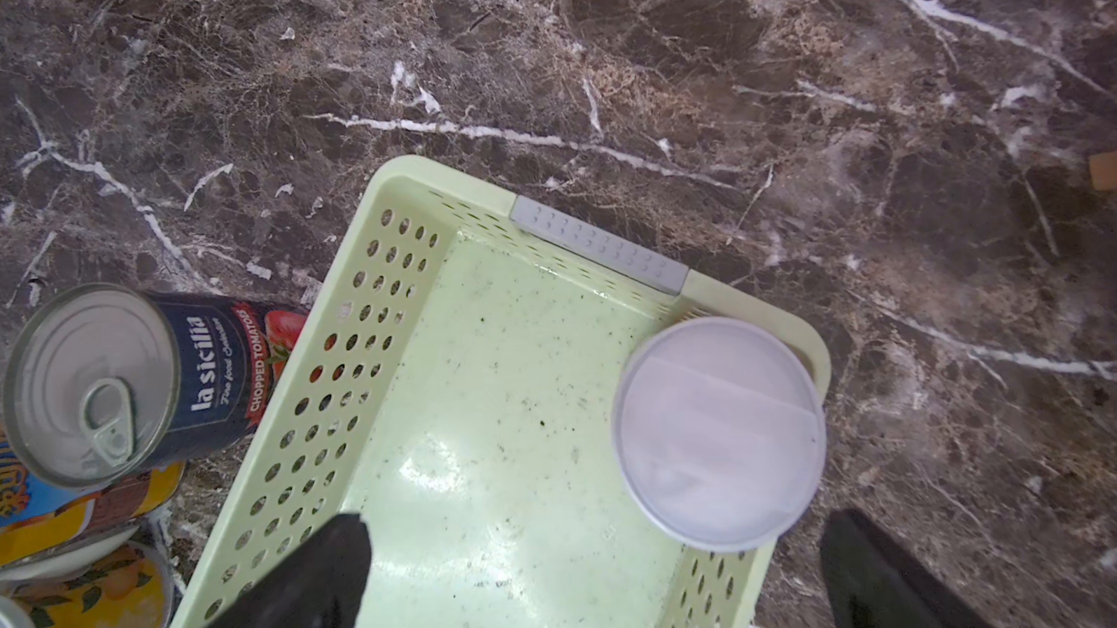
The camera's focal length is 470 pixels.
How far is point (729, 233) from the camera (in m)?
0.28
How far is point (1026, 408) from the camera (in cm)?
25.1
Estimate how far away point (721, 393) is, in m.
0.15
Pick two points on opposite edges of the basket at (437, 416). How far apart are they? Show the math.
Actual span ≈ 20.6 cm
Edge pixels: (272, 397), (754, 605)
Span in the image = √((754 − 272)² + (605 − 397)²) = 525 px
